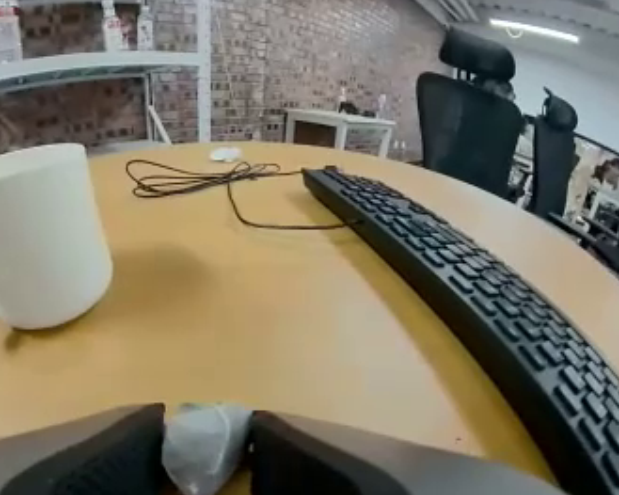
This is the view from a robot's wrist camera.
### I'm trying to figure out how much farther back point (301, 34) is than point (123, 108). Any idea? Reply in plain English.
My estimate is 68.2 cm.

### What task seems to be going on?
Gripping a small whitish object over a table

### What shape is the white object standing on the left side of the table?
It is roughly cylindrical, narrowing slightly toward one end.

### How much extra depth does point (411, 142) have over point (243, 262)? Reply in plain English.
About 365.1 cm.

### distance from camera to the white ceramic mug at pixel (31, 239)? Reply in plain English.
I'd say 8.7 cm.

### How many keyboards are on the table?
One keyboard

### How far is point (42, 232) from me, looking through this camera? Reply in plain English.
9.1 cm, roughly.

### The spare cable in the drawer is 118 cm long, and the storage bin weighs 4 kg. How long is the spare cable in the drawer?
The spare cable in the drawer is 118 cm long.

